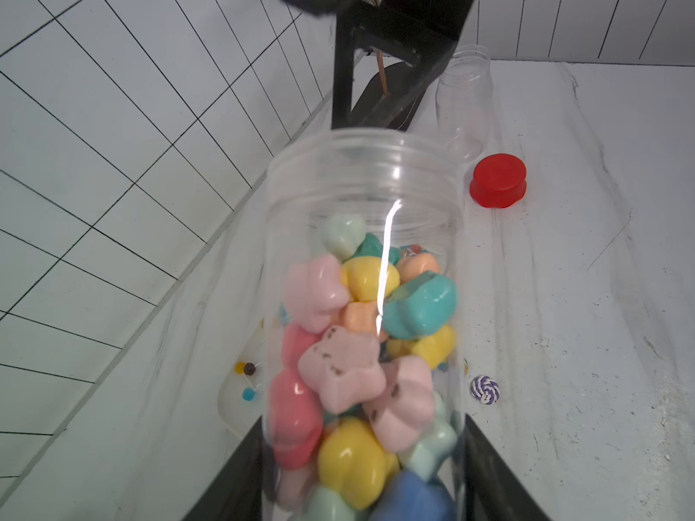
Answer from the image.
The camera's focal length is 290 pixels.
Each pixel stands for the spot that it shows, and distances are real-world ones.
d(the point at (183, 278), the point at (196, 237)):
7.7 cm
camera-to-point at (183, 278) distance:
49.9 cm
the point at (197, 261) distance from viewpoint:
50.3 cm
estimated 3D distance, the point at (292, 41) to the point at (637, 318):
66.4 cm
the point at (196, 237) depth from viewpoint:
53.8 cm
